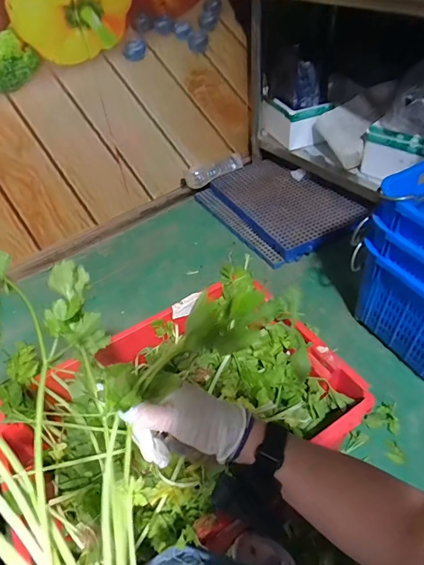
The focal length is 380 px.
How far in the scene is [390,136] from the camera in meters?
1.329

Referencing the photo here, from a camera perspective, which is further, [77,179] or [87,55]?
[77,179]

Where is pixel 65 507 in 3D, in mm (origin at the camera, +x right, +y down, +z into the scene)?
(-253, 390, 654)

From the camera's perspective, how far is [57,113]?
1.357 m

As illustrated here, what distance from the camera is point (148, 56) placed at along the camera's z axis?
1388mm

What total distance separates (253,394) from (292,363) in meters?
0.116

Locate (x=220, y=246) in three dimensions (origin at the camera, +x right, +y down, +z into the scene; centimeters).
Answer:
(3.6, -14.5, 151.8)

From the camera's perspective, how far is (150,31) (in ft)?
4.404

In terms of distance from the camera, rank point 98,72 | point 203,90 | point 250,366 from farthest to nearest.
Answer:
point 203,90
point 98,72
point 250,366

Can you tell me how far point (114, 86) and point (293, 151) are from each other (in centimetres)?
83.2

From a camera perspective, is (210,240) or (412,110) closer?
(412,110)

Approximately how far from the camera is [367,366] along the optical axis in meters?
1.056

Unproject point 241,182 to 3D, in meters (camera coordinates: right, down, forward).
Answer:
(0.134, -0.455, 1.711)

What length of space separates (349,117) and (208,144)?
570 millimetres

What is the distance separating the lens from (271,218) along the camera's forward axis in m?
1.560

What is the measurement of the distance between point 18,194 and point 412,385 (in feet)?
4.762

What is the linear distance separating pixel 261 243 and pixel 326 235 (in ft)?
0.788

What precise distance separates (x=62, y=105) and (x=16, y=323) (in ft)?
2.664

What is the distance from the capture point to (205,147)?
1.625m

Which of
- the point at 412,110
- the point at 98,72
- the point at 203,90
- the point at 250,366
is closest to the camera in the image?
the point at 250,366

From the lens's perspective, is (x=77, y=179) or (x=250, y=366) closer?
(x=250, y=366)

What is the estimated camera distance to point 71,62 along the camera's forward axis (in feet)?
4.299

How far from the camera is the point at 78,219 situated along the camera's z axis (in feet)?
5.023
